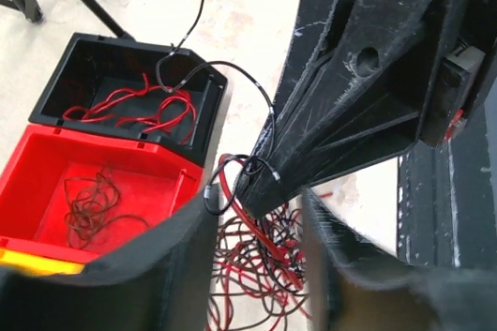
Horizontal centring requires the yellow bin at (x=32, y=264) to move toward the right.
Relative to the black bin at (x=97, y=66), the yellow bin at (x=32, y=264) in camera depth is closer.
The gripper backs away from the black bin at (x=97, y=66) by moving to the right.
